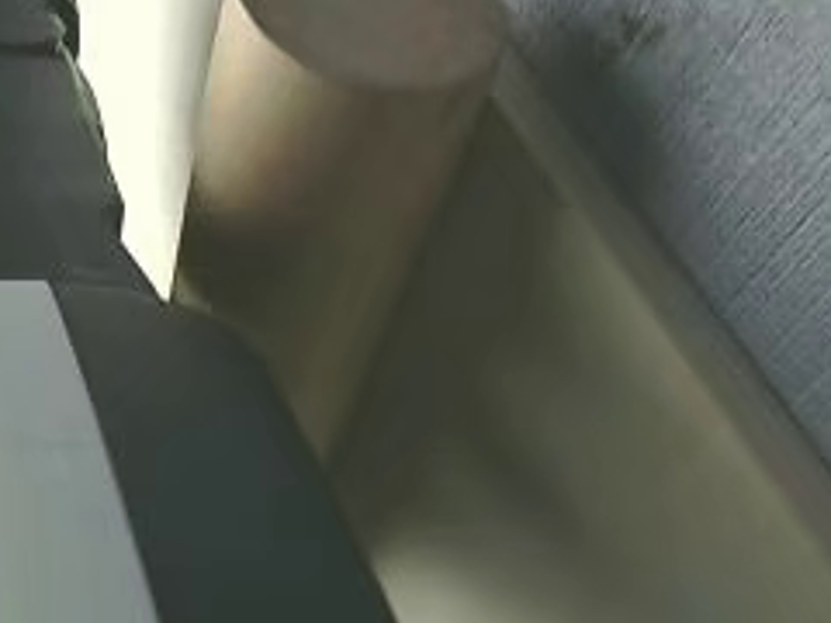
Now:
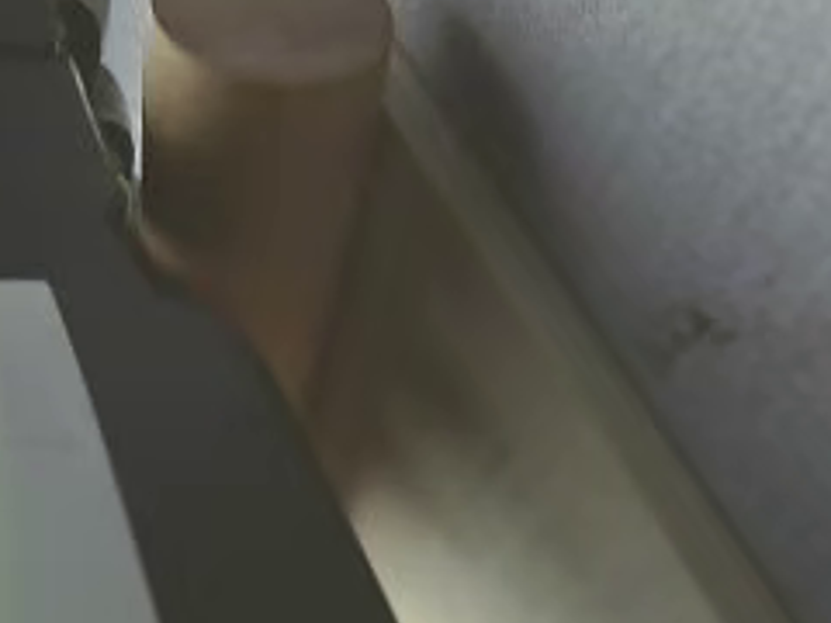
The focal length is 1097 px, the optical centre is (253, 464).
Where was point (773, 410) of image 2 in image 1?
[706, 102]
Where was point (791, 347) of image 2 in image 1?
[723, 31]
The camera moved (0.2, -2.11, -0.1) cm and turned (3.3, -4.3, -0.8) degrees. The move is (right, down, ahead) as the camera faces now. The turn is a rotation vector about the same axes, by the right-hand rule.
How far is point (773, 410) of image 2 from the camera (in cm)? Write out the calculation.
Same point in image 1: (706, 102)
Lens distortion: small
Corrected for the turn = (706, 102) rotated by (-3.3, 4.3, 0.8) degrees = (801, 167)
Disparity in y = 167 - 410 = -243 px
Pixels from centre = 167 - 464 = -297 px
Depth = (focal length · move down - pixels from centre · move ahead) / disparity = (1097 · (-2.11) - (-297) · (-0.1)) / (-243) = (-2314.67 - 29.7) / (-243) = -2344.37 / (-243) = 9.6 cm
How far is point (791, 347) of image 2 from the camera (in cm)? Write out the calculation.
Same point in image 1: (723, 31)
Lens distortion: too large to triangulate
Estimated depth ≈ 9.1 cm
